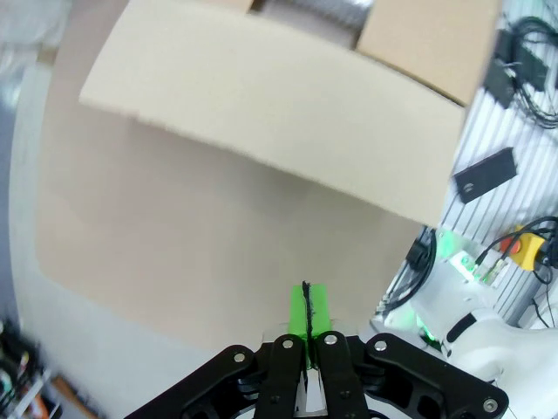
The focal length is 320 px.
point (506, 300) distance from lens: 61cm
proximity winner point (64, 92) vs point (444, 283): point (64, 92)
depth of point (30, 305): 163cm
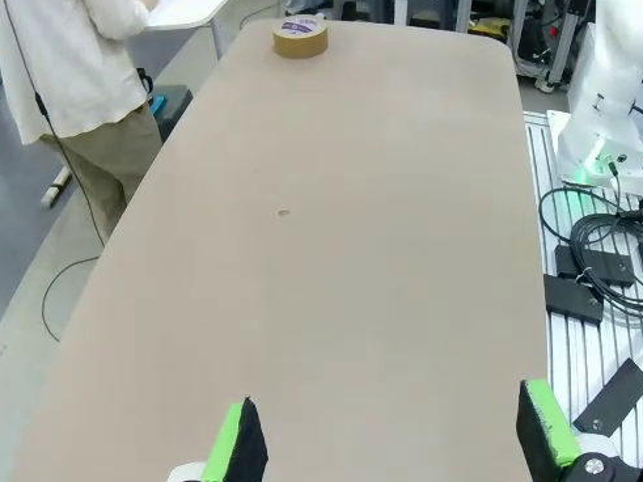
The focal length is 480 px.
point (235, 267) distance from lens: 60cm
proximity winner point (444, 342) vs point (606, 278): point (444, 342)
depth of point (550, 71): 220cm
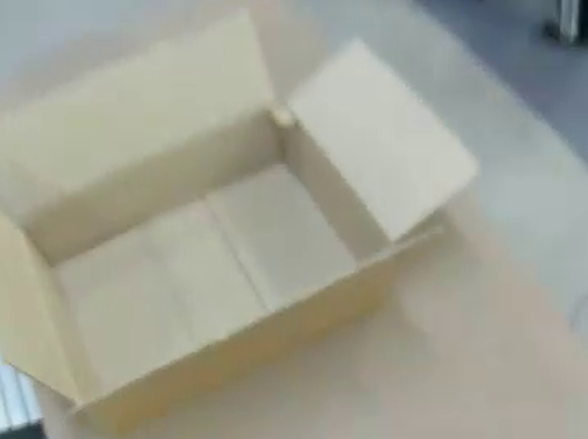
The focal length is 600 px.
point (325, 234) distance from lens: 74cm
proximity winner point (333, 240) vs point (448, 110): point (333, 240)
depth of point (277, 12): 103cm
